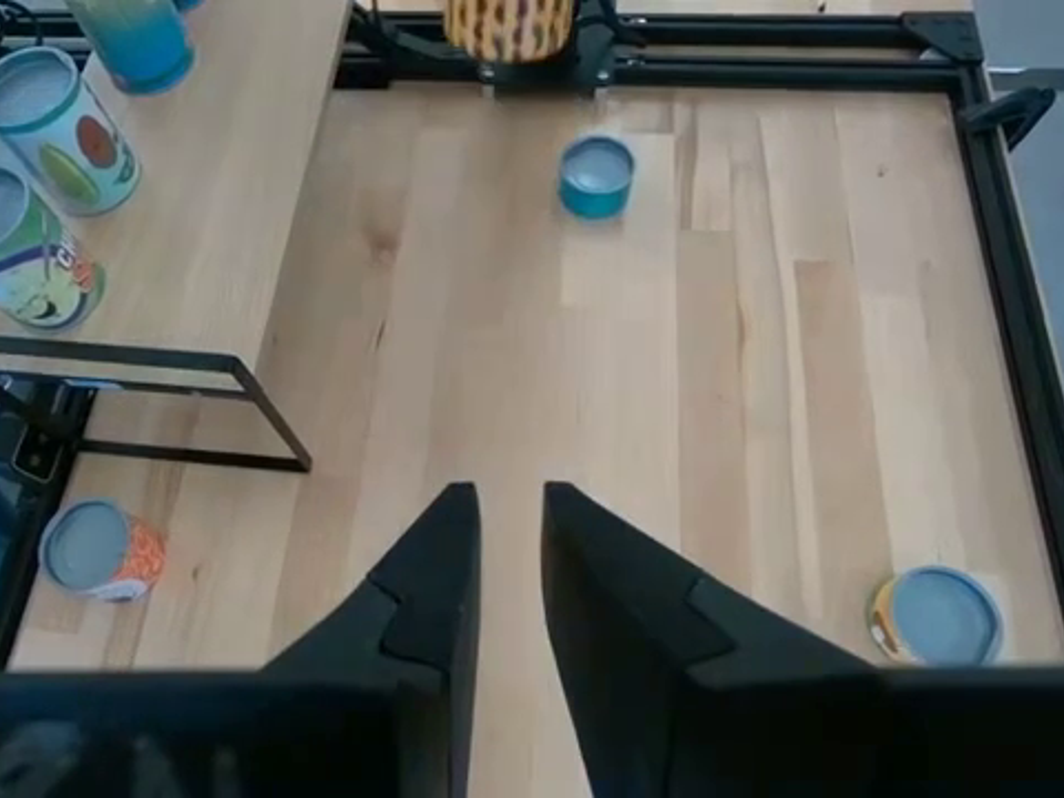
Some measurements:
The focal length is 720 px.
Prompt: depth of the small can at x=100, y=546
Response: Depth: 48.9 cm.

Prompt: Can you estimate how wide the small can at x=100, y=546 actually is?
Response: It measures about 8.1 cm.

